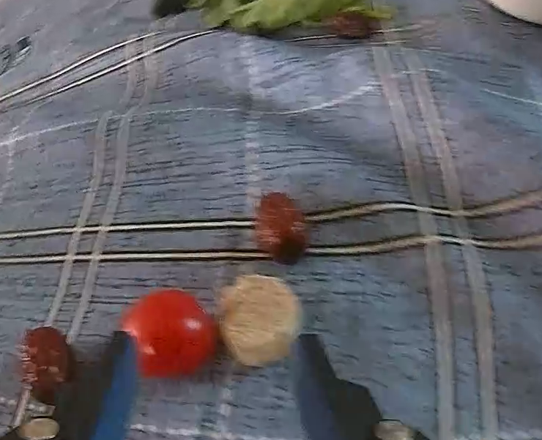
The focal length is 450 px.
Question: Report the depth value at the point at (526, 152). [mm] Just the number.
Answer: 161

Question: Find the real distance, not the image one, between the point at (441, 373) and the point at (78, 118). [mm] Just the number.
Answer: 236

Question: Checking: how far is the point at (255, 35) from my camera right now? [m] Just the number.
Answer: 0.269

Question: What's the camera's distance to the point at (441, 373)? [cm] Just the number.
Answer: 13.1

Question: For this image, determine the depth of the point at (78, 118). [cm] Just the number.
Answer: 25.1

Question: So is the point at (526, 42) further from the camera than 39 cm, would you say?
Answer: No

